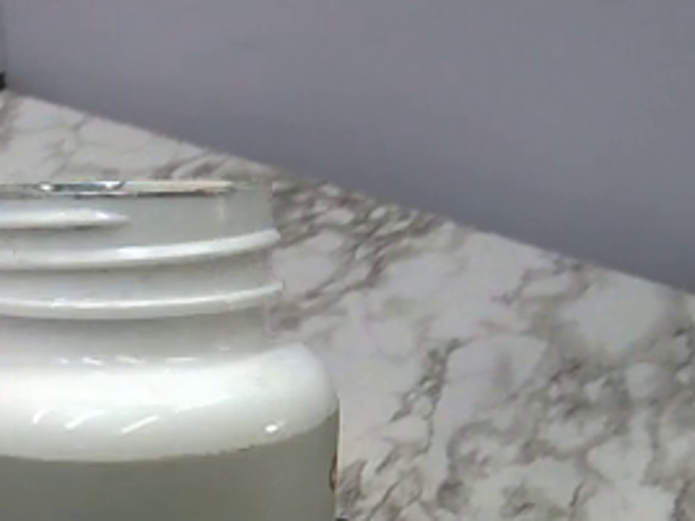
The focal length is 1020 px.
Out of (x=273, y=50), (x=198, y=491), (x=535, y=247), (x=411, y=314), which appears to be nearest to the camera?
(x=198, y=491)

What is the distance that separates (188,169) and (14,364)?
756 mm

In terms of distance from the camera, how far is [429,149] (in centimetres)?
84.6

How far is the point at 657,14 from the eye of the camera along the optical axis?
2.449 ft

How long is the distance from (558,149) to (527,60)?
69 millimetres

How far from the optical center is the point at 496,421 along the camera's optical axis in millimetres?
608

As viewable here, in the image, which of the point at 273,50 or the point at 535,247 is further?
the point at 273,50

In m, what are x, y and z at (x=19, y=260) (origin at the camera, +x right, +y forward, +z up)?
(-0.032, 0.098, 0.000)

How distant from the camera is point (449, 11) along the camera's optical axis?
0.800 m

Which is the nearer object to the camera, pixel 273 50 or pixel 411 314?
pixel 411 314

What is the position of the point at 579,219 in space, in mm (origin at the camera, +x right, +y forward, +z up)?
(173, 821, 28)

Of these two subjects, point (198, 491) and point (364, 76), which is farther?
point (364, 76)

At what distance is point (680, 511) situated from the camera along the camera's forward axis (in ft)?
1.840

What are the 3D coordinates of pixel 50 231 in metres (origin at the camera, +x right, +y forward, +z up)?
(-0.029, 0.098, 0.003)

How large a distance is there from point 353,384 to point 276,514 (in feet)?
1.707

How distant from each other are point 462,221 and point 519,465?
0.315 m

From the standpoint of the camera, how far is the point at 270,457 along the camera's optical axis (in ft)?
0.335

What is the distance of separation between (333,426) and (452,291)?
61.9 centimetres

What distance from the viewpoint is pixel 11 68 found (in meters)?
0.998

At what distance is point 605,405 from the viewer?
0.638 m

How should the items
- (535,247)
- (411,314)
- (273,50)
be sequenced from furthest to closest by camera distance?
(273,50)
(535,247)
(411,314)

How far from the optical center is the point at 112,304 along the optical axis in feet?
0.322

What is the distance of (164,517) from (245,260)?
0.028 meters
